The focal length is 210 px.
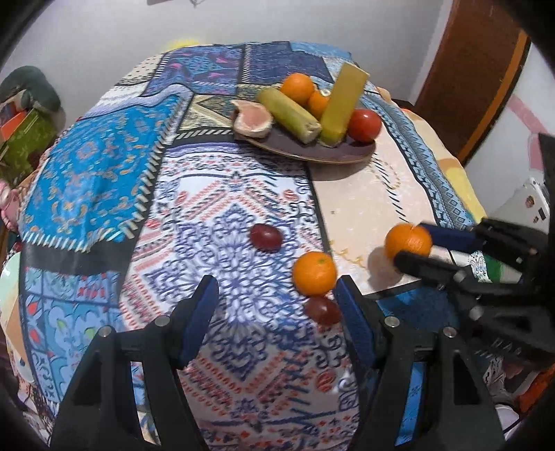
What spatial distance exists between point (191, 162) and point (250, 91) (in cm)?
22.0

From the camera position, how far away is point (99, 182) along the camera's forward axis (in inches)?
6.89

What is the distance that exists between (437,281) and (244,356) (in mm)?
129

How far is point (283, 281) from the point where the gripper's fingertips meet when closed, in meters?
0.031

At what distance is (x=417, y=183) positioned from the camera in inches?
9.77

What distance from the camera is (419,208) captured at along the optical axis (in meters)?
0.222

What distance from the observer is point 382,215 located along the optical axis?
0.206 m

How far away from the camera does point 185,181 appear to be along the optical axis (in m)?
0.202

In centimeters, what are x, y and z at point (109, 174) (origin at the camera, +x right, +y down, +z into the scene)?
(-19.6, -5.7, 18.6)

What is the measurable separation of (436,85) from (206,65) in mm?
2105

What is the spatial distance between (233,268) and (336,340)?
0.311 feet

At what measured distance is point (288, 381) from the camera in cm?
11.0

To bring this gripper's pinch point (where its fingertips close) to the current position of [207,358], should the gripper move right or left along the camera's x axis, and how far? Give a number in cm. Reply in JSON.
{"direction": "left", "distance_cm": 4.7}

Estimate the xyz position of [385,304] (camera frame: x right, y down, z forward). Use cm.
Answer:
(8.8, 6.6, 15.1)

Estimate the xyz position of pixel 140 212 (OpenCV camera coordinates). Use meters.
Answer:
(-0.135, -0.011, 0.178)

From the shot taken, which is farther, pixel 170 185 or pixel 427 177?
pixel 427 177

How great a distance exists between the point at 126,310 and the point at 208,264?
76mm

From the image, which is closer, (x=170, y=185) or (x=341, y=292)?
(x=341, y=292)

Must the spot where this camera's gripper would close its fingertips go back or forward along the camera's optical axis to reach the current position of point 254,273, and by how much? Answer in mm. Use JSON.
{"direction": "forward", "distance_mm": 32}

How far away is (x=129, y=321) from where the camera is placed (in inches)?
4.22

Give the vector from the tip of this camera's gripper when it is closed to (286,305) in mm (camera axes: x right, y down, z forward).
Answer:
(6, 25, 18)

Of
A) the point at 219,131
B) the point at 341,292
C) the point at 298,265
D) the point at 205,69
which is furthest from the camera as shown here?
the point at 205,69

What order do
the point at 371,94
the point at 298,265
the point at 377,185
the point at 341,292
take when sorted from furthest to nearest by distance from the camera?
the point at 371,94 > the point at 377,185 > the point at 298,265 > the point at 341,292

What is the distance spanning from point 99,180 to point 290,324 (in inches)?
9.70

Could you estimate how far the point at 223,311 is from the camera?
0.141 metres

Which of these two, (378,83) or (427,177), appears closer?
(427,177)

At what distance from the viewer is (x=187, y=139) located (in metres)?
0.238
